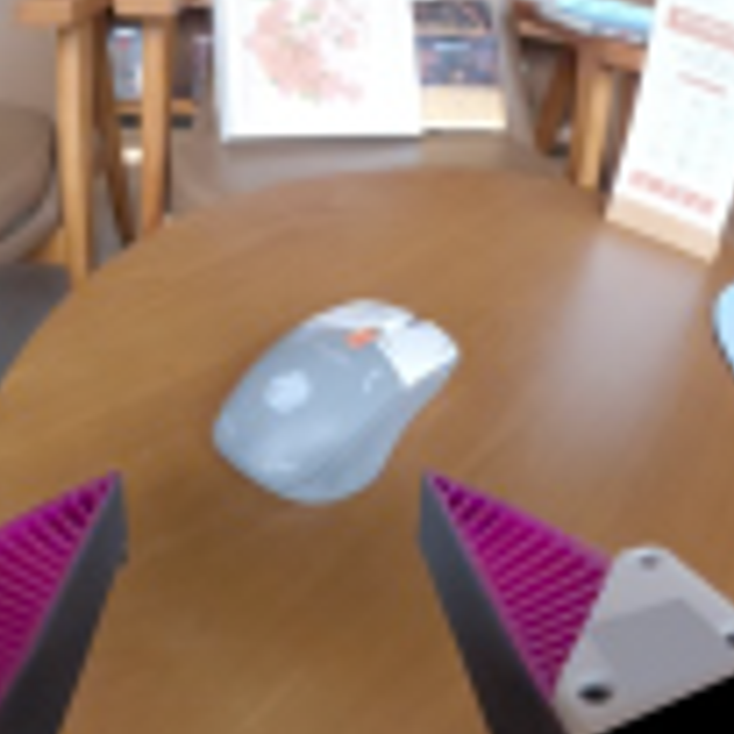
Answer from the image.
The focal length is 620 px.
**Tell me the distance from the viewpoint to pixel x=39, y=716.
[A] 38 mm [B] 81 mm [C] 173 mm [D] 372 mm**
B

**the depth at pixel x=317, y=502?
[A] 481 mm [B] 930 mm [C] 249 mm**
C

**What's the z-distance of pixel x=395, y=238 from the camera?
[A] 239 mm [B] 725 mm [C] 1265 mm [D] 416 mm**
D

**Does pixel x=174, y=694 appear closer to the camera than pixel x=345, y=530 in this picture?
[A] Yes [B] No**
A

**Which object has the greater depth, pixel x=452, y=110 or pixel x=32, y=709?
[A] pixel x=452, y=110 [B] pixel x=32, y=709**
A

**How far is pixel x=345, y=530 to pixel x=32, y=709?
[A] 168 mm [B] 253 mm**
A

